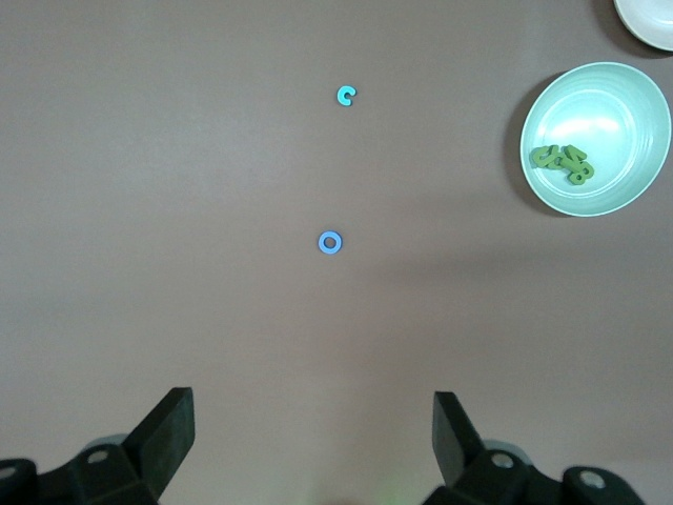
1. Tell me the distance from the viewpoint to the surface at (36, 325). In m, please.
Around 0.627 m.
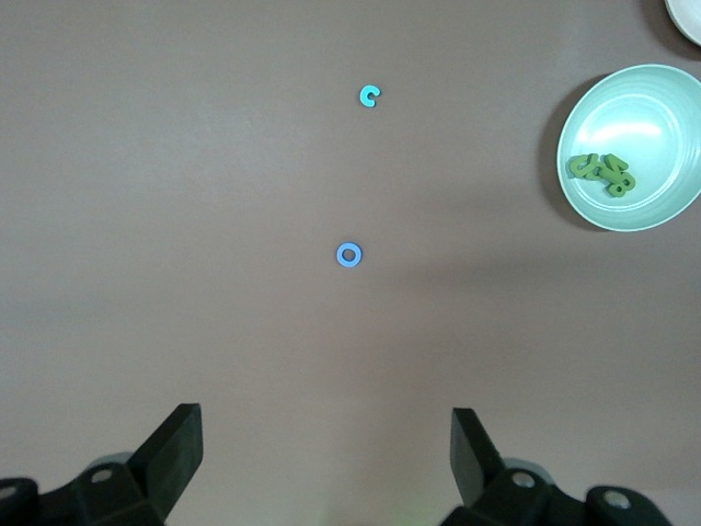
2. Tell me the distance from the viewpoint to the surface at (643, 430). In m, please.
Around 0.633 m.
